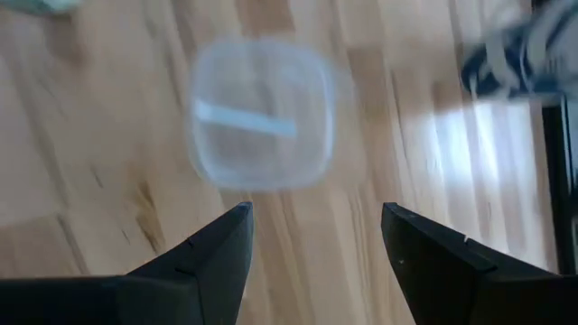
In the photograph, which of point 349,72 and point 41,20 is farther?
point 349,72

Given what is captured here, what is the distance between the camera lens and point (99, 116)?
0.182 meters

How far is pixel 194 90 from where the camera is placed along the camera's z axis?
204 mm

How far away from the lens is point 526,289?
0.048 meters

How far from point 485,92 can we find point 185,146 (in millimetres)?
287

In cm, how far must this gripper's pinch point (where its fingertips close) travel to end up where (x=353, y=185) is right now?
15.7

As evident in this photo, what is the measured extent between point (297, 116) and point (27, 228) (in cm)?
18.9

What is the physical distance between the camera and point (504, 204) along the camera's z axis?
34.7 centimetres

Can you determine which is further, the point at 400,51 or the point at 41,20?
the point at 400,51

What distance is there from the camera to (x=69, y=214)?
17.8cm

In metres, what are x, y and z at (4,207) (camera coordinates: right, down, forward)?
(-0.164, 0.025, 0.166)

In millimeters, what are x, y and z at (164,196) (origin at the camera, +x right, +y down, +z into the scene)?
(-87, 22, 199)

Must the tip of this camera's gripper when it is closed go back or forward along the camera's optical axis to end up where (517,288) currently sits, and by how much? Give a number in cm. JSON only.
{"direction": "back", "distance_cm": 6.0}

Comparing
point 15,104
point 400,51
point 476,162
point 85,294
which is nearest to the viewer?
point 85,294

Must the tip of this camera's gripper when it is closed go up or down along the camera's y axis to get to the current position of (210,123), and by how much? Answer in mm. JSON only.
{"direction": "up", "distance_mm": 47}

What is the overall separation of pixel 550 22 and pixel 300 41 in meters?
0.194

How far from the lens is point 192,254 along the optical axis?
0.068 meters

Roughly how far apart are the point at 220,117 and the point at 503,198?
339 mm

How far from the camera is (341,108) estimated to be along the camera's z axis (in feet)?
0.825

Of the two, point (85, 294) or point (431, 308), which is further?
point (431, 308)

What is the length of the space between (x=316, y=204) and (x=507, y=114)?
26.8 centimetres

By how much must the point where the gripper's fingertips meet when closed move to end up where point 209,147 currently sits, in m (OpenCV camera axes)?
(-0.070, -0.030, 0.100)

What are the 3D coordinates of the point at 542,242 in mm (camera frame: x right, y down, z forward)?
(329, 104, 381)

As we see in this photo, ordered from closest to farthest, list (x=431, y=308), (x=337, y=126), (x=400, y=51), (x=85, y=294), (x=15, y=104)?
(x=85, y=294) < (x=431, y=308) < (x=15, y=104) < (x=337, y=126) < (x=400, y=51)

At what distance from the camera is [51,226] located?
6.87 inches

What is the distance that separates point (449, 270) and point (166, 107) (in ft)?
0.616

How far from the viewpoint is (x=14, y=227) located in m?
0.168
